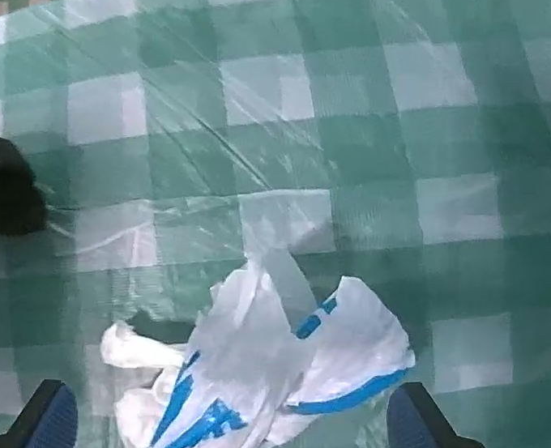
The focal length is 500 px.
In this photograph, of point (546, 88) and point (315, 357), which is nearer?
point (315, 357)

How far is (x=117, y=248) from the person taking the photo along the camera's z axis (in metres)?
0.194

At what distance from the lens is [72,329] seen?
0.191 m

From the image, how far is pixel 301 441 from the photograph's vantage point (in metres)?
0.183

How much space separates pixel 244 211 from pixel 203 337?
6.1cm

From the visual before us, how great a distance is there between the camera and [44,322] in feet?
0.627

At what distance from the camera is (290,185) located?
0.641ft

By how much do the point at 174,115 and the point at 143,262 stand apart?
61mm

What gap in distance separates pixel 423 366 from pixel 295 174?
0.091 m

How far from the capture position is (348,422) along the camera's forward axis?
0.183 meters

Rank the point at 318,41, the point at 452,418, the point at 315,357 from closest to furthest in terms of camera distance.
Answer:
the point at 315,357, the point at 452,418, the point at 318,41

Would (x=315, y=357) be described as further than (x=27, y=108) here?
No

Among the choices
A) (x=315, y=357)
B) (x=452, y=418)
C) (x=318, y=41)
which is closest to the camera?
(x=315, y=357)

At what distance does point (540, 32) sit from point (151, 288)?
20.9 centimetres

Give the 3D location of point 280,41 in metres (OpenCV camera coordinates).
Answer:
(0.003, -0.077, 0.203)

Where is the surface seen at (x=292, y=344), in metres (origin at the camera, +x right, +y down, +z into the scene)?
(0.005, 0.036, 0.145)

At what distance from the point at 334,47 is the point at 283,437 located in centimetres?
15.5

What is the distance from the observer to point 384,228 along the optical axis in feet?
0.630

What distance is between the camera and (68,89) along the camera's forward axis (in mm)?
203

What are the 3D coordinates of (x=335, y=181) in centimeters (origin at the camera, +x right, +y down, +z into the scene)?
(2.4, -1.7, 19.5)

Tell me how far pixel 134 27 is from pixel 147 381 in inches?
6.01

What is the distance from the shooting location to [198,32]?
0.204 metres
